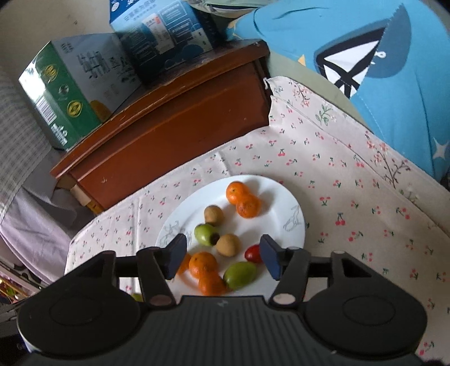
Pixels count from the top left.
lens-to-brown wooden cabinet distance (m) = 0.37
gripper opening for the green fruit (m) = 0.04
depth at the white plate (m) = 0.25
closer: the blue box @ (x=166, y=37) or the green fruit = green fruit
